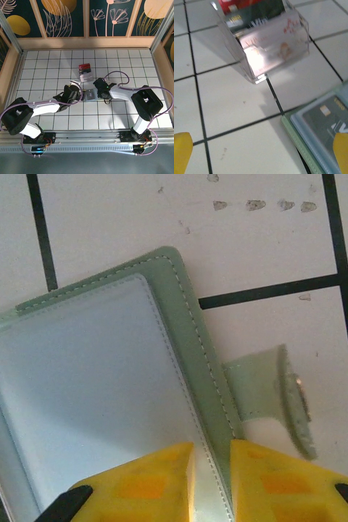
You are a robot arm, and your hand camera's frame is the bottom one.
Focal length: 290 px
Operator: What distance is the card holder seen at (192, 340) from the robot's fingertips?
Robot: Approx. 3.9 cm
